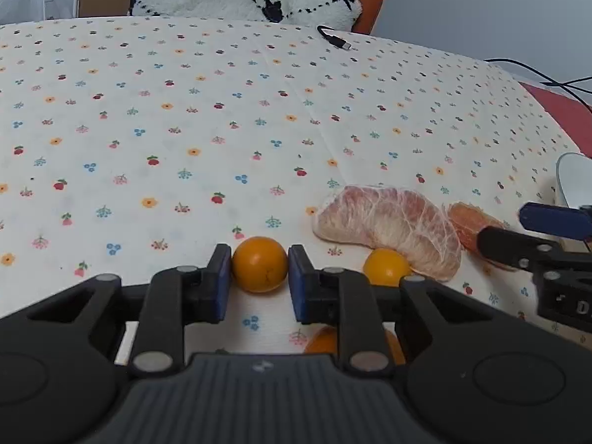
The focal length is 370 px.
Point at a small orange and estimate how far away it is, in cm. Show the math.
Position in the image: (258, 259)
Opposite edges: (259, 236), (259, 292)
Span in the image = 292 - 236 = 56 px
Real span: about 2.4 cm
Distance from the camera = focal length * real span / span in the image = 370 * 2.4 / 56 = 15.9 cm
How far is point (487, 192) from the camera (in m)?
0.25
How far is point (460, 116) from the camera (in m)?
0.33
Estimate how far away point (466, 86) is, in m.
0.39
